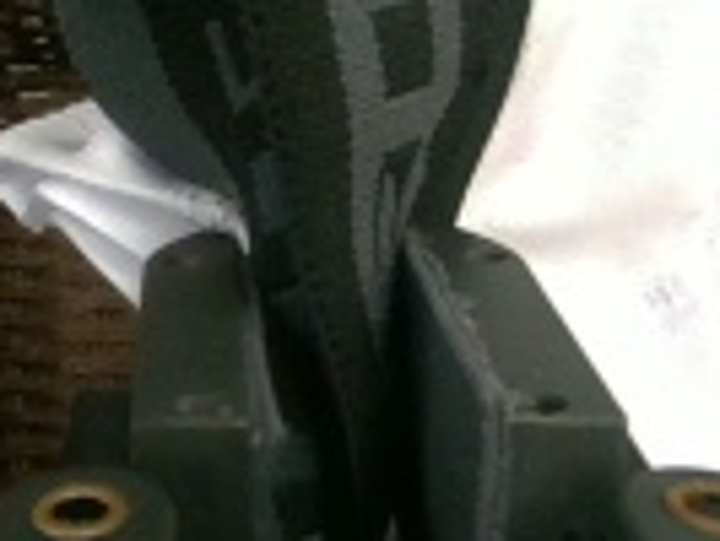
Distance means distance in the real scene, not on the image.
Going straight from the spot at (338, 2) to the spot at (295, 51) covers 0.5 cm.
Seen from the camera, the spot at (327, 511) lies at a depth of 8.8 cm.
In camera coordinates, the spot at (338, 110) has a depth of 8.7 cm.
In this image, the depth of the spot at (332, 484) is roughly 8.9 cm.
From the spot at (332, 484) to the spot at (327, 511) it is 0.2 cm.
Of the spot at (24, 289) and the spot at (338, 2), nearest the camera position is the spot at (338, 2).
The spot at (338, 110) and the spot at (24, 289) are 30.6 cm apart.
